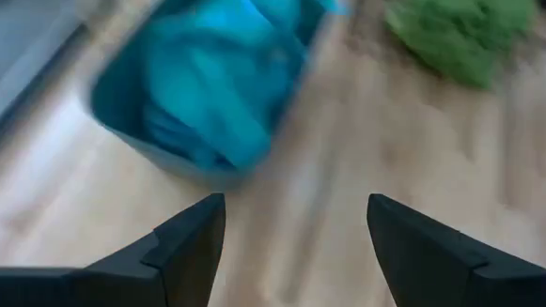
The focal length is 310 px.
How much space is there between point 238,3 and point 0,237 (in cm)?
37.2

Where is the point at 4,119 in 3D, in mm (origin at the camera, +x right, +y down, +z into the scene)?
(-347, -44, 389)

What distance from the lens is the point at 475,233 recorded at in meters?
0.39

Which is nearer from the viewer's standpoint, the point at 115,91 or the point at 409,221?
the point at 409,221

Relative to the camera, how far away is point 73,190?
0.36m

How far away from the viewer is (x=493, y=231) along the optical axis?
0.39 m

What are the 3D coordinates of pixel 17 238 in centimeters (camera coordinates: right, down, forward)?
(-28.8, 9.6, 33.7)

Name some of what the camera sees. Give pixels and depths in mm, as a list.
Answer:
- turquoise towel (216, 88): 314 mm

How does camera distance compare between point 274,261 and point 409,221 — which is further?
point 274,261

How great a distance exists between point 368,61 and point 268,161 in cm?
23.8

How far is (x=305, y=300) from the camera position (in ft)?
1.11

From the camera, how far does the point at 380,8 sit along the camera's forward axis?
0.53 meters

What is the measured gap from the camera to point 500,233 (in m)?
0.39

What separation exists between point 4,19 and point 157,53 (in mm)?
307

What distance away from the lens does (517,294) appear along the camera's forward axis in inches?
1.97

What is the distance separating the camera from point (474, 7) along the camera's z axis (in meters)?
0.42

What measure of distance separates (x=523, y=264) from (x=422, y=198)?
37.0 centimetres

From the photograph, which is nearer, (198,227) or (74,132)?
(198,227)
